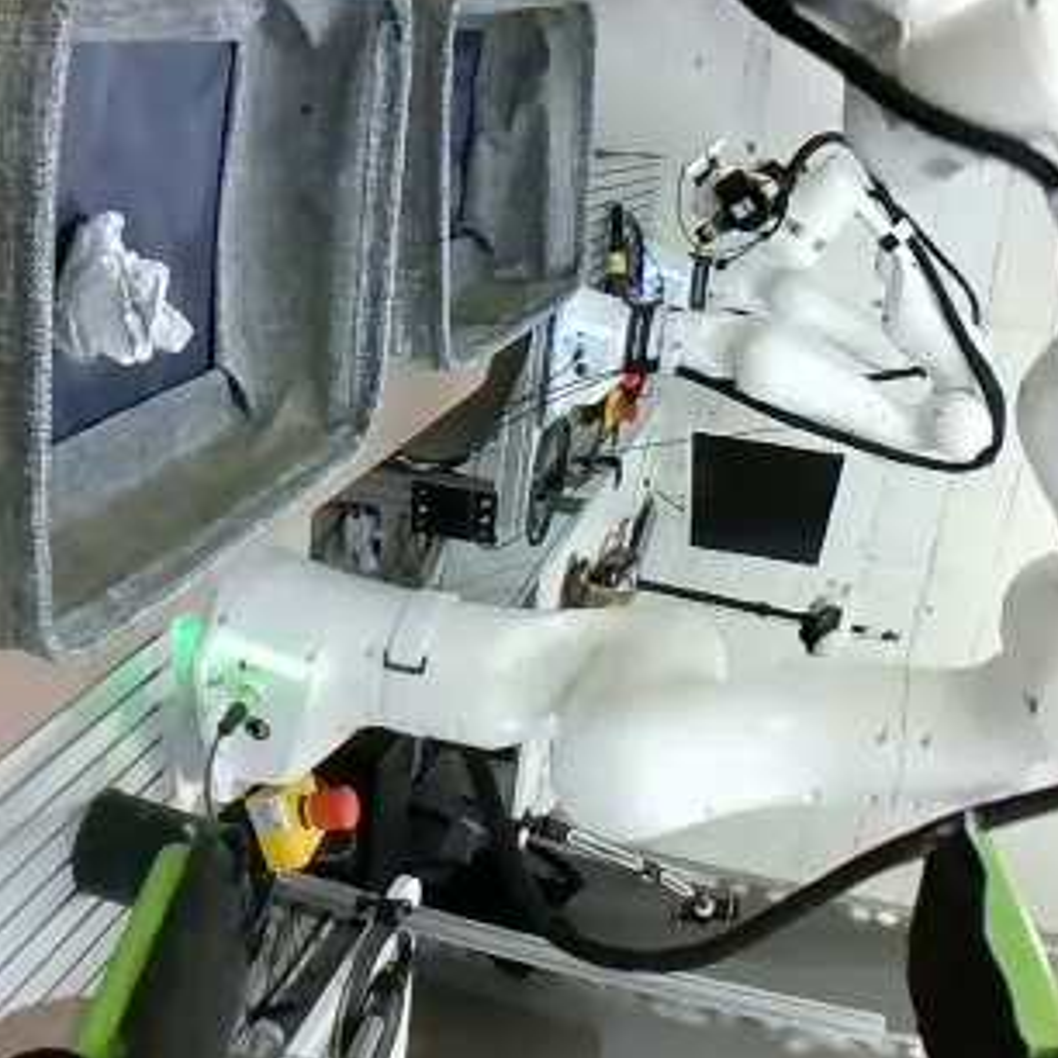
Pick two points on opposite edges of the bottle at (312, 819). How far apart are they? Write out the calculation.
Physical span ≈ 9.1 cm
Edge pixels: (258, 838), (357, 805)
Span in the image = √((357 − 258)² + (838 − 805)²) = 104 px
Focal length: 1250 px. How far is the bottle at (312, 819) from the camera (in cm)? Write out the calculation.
Depth = focal length × physical span ÷ span in the image = 1250 × 9.1 ÷ 104 = 109.4 cm
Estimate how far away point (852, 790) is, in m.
0.81
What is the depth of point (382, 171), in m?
0.56
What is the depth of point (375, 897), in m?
1.25
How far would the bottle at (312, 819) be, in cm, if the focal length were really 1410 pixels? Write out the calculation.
Depth = focal length × physical span ÷ span in the image = 1410 × 9.1 ÷ 104 = 123.4 cm
